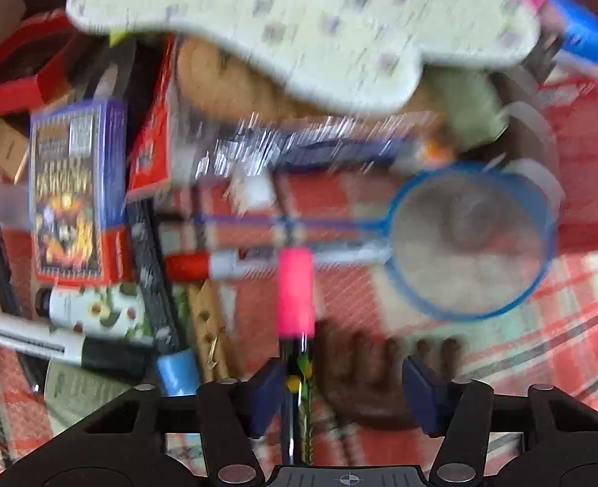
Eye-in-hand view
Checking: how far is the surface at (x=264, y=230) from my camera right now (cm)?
Depth: 21.5 cm.

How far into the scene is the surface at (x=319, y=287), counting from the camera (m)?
Maybe 0.209 m.

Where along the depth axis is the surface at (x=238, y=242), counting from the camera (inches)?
Estimated at 8.3 in.

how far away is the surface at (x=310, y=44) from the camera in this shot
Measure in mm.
137 mm, roughly.

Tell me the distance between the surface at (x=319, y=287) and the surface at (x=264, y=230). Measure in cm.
They're about 4.5 cm apart.

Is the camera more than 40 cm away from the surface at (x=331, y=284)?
no

